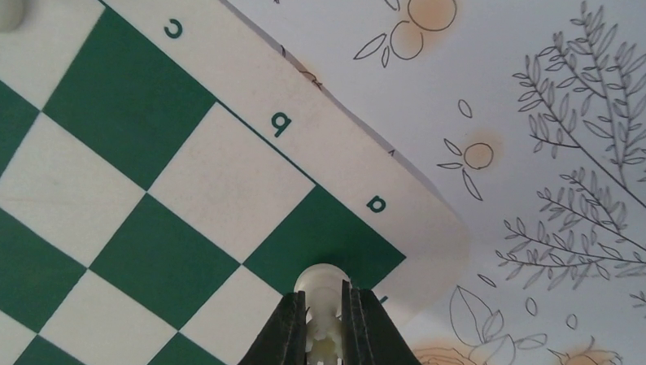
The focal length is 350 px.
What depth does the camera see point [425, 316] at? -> Estimated at 11.8 centimetres.
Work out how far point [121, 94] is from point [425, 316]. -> Around 11.8 centimetres, point to point.
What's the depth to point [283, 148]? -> Depth: 10.2 centimetres.
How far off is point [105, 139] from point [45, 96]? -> About 2.0 centimetres, straight-line.
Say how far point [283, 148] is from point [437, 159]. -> roughly 4.5 centimetres
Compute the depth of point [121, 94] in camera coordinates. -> It's about 9.9 centimetres away.
